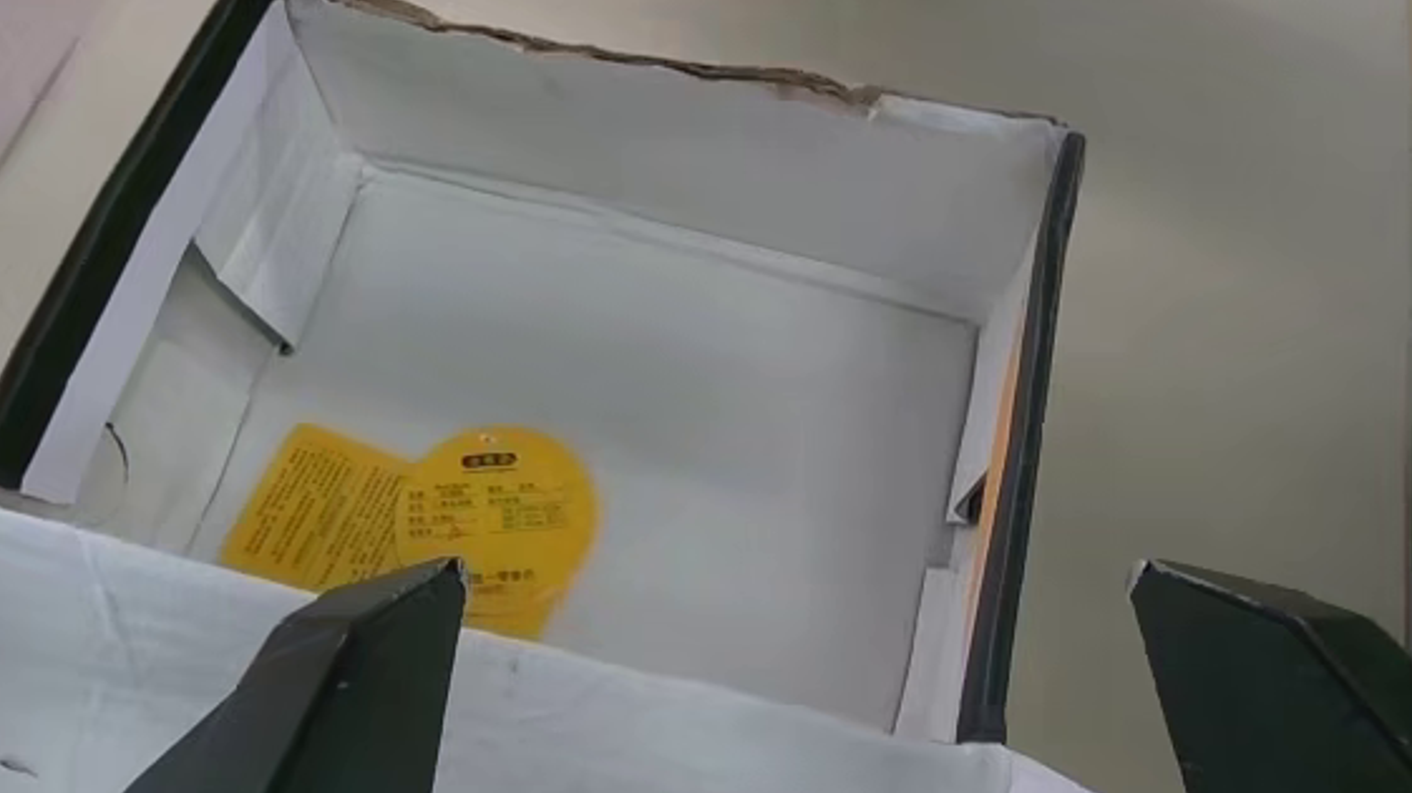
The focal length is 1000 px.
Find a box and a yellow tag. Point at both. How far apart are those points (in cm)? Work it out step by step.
Box: at (393, 227), depth: about 25.8 cm
Yellow tag: at (313, 529), depth: about 23.0 cm
Difference in the image plane: about 8.0 cm
Depth difference = 25.8 - 23.0 = 2.8 cm
Distance = sqrt(difference in the image plane^2 + depth difference^2) = sqrt(8.0^2 + 2.8^2) = 8.5 cm
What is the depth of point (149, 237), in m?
0.192
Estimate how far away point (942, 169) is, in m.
0.215
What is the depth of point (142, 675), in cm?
15.7
